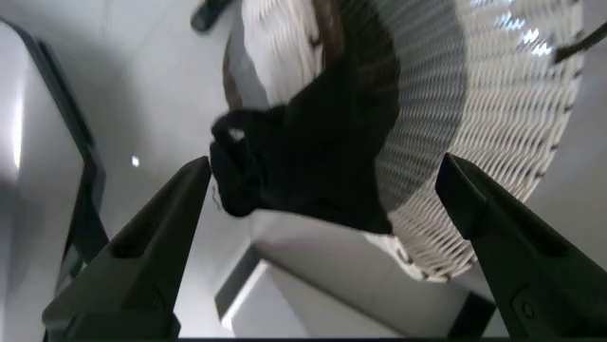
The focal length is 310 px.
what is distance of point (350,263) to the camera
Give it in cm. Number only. 85
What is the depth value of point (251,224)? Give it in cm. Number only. 73
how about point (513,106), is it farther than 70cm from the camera no
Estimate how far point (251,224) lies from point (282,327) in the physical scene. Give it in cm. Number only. 25
